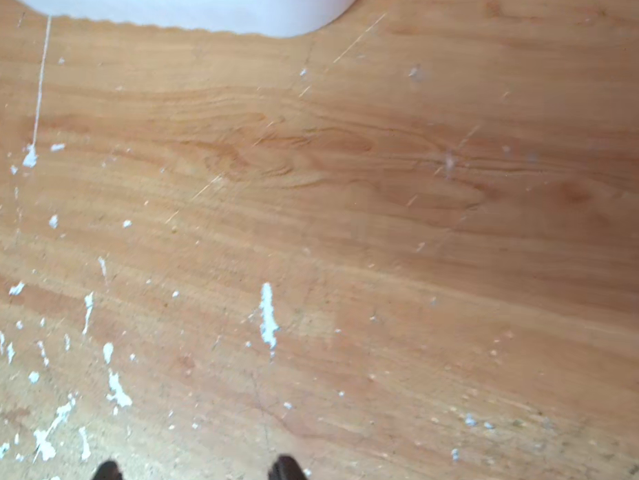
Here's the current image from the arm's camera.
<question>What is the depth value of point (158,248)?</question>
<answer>23.9 centimetres.</answer>
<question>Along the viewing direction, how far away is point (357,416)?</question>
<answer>22.1 centimetres.</answer>
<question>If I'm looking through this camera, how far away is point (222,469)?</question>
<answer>22.4 centimetres.</answer>
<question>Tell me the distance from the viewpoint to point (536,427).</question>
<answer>21.4 centimetres.</answer>
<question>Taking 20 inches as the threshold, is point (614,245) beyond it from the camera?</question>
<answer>Nope.</answer>
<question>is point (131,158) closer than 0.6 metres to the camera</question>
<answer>Yep.</answer>
